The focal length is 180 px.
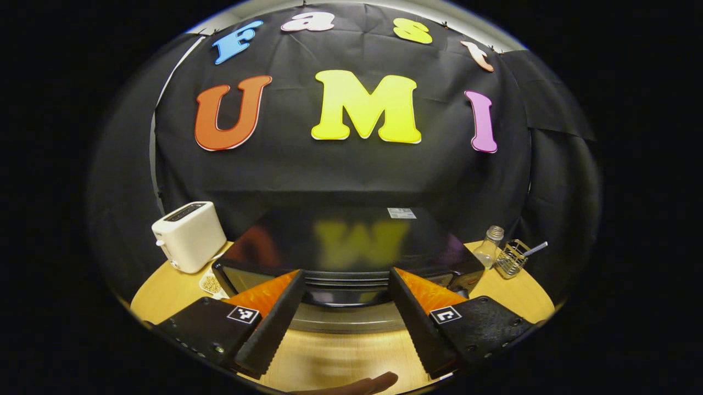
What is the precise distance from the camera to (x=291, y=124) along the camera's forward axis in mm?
427

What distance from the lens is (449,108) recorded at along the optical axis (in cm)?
42.4

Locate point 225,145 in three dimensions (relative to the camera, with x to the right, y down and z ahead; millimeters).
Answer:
(-379, -194, 413)

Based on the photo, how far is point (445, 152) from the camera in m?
0.466

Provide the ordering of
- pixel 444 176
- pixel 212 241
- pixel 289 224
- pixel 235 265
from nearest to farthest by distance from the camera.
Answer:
pixel 235 265 → pixel 289 224 → pixel 212 241 → pixel 444 176

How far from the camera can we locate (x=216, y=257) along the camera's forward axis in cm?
36.8

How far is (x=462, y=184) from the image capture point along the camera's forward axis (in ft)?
1.649

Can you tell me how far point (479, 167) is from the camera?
48.8 centimetres

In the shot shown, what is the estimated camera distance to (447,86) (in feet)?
1.318

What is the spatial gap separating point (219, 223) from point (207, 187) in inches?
5.82

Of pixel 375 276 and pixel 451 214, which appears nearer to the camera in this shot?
pixel 375 276

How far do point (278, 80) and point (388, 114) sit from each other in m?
0.362

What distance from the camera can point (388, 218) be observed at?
10.95 inches

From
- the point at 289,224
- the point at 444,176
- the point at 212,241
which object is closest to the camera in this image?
the point at 289,224

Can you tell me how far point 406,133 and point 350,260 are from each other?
0.437 m

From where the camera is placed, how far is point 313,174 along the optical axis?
1.521 ft

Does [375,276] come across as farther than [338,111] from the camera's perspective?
No

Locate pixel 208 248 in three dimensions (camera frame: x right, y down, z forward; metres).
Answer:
(-0.388, 0.151, 0.351)

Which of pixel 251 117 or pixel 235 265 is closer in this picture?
pixel 235 265

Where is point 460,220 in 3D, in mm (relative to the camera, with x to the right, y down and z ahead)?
(410, 81, 550)

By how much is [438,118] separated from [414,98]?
0.100m

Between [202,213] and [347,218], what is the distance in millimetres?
393

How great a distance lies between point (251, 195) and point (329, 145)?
0.280 meters
